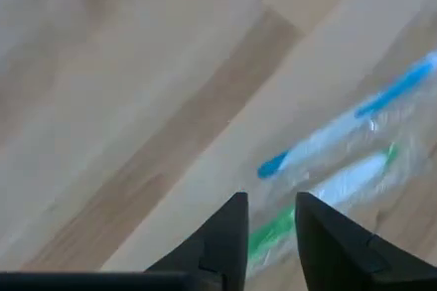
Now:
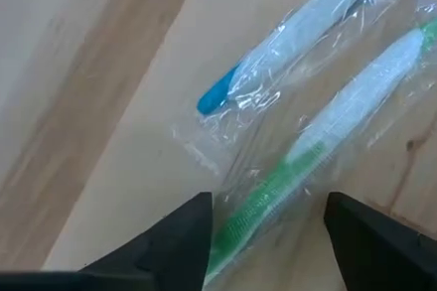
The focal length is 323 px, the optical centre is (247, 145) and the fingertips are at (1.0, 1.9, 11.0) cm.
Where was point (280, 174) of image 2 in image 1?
[282, 222]
